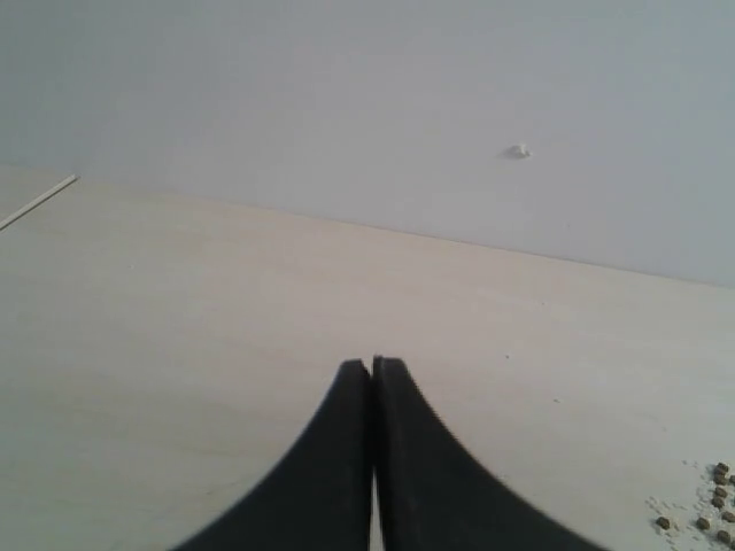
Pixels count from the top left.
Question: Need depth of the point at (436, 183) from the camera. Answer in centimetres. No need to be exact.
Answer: around 66 centimetres

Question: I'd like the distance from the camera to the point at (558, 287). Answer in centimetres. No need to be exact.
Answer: around 64 centimetres

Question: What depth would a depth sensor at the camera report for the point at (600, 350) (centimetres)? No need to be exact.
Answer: around 54 centimetres

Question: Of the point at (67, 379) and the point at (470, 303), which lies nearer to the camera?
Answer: the point at (67, 379)

